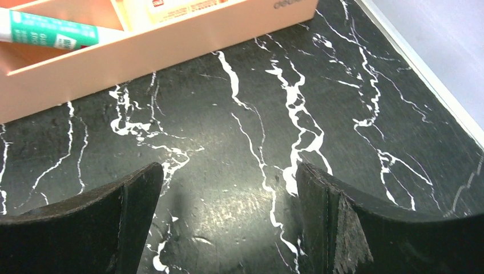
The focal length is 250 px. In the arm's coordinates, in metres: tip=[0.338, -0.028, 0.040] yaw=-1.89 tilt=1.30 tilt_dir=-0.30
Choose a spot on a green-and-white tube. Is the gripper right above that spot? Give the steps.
Green-and-white tube: pixel (25, 28)
Going straight down, the gripper lands at: (232, 180)
Offset right in the image ≈ -0.122 m
Offset up in the image ≈ 0.081 m
Image right, in the arm's axes = (cos(yaw), sin(yaw)) = (cos(-1.89), sin(-1.89)) = (-0.314, -0.949)
Image up, in the arm's axes = (-sin(yaw), cos(yaw)) = (0.949, -0.314)
Move = offset right × image right + offset up × image up = -0.122 × (-0.314, -0.949) + 0.081 × (0.949, -0.314) = (0.115, 0.090) m
New position = tip + move = (0.338, -0.028) + (0.115, 0.090) = (0.453, 0.062) m
Distance to move = √(0.115² + 0.090²) = 0.146 m
Lined up (within 0.02 m)? 0.146 ≥ 0.02, so no
